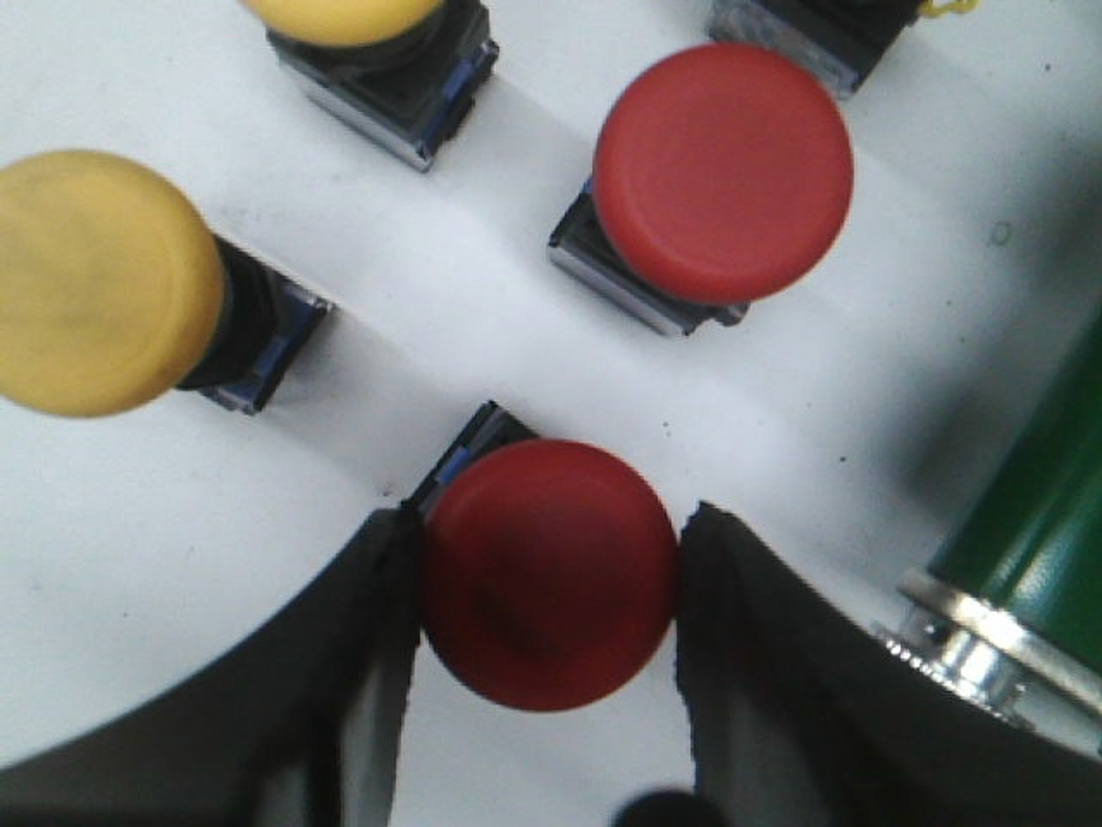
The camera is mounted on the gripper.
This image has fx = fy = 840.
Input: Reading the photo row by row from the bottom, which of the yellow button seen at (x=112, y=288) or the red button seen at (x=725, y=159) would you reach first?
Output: the yellow button
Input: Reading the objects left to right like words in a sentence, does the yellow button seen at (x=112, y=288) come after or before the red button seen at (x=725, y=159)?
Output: before
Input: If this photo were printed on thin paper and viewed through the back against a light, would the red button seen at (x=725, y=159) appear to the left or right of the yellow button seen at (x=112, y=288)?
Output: left
